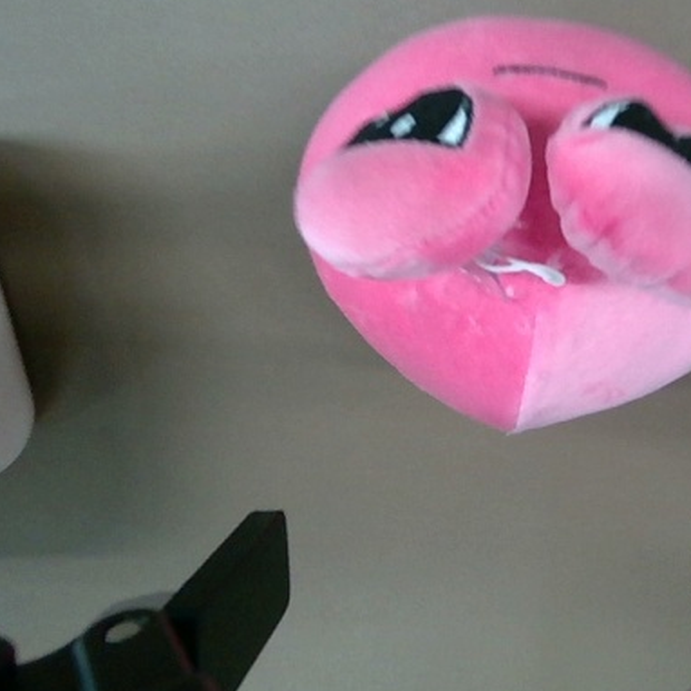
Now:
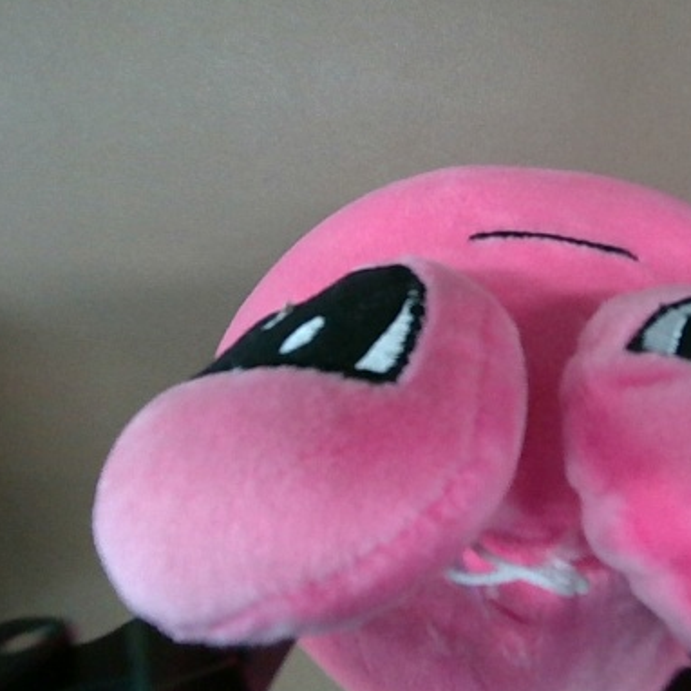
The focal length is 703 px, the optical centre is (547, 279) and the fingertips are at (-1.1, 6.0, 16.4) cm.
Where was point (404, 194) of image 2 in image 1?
[443, 37]
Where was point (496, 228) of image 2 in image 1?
[511, 64]
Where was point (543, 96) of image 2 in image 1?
out of view
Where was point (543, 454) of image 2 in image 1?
[541, 202]
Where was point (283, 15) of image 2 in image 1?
out of view
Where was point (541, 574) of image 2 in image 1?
[540, 269]
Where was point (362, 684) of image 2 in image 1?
[426, 362]
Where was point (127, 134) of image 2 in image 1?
out of view
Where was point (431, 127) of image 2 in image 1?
out of view
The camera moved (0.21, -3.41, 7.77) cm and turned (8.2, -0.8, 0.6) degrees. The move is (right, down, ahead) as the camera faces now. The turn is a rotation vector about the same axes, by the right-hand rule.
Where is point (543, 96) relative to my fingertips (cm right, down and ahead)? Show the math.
Match in image 1: out of view, so can't triangulate
Depth ≈ 25.1 cm
Right of the camera = (x − centre x) × depth / focal length = (543 − 547) × 25.1 / 703 = -0.1 cm
Down from the camera = (y − centre y) × depth / focal length = (96 − 279) × 25.1 / 703 = -6.5 cm
From the fingertips = (right, down, depth) − fingertips = (-0.1, -6.5, 25.1) − (-1.1, 6.0, 16.4) = (1.0, -12.5, 8.7) cm
Between the fingers? no
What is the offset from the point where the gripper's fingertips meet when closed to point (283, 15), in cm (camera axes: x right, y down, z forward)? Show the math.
Match in image 1: out of view, so can't triangulate
Depth ≈ 25.7 cm
Right of the camera ≈ -9.8 cm
Down from the camera ≈ -9.8 cm
From the fingertips = (right, down, depth) − fingertips = (-9.8, -9.8, 25.7) − (-1.1, 6.0, 16.4) = (-8.7, -15.8, 9.3) cm
Between the fingers? no
